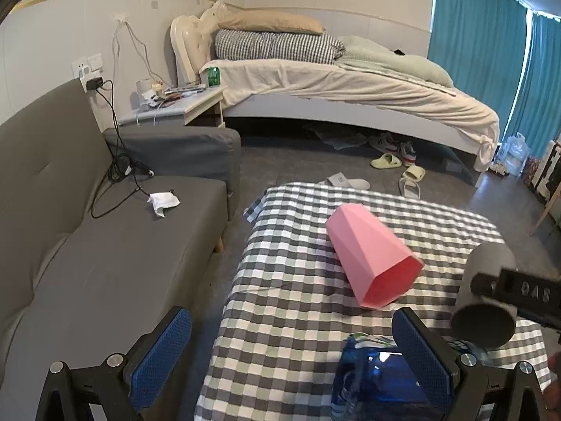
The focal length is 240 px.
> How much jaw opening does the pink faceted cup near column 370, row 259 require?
5.8 cm.
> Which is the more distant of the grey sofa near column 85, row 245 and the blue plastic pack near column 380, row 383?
The grey sofa.
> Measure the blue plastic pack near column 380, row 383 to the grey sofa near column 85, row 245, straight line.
74.6 cm.
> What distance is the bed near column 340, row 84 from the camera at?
115.0 cm.
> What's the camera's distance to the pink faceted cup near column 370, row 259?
18.8 cm.
